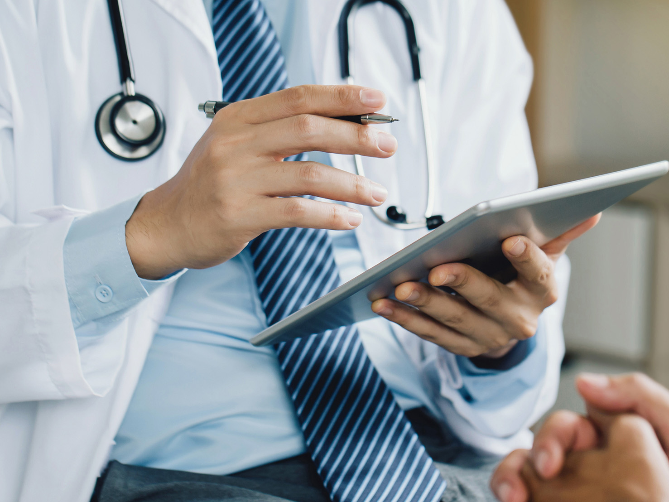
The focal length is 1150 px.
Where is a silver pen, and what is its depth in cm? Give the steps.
Pixel: (356, 119)
Endpoints: (199, 105), (399, 119)
Size in pixels = √((399 − 199)² + (119 − 105)²) = 200 px
True size ≈ 11.5 cm
Distance = focal length × true size ÷ size in pixels = 1150 × 11.5 ÷ 200 = 66.1 cm
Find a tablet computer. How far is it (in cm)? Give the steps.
Pixel: (468, 246)
Endpoints: (250, 341), (665, 161)
Size in pixels = √((665 − 250)² + (341 − 161)²) = 452 px
True size ≈ 24.9 cm
Distance = focal length × true size ÷ size in pixels = 1150 × 24.9 ÷ 452 = 63.4 cm
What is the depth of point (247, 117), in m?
0.631
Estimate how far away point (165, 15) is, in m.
0.774
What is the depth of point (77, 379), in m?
0.702
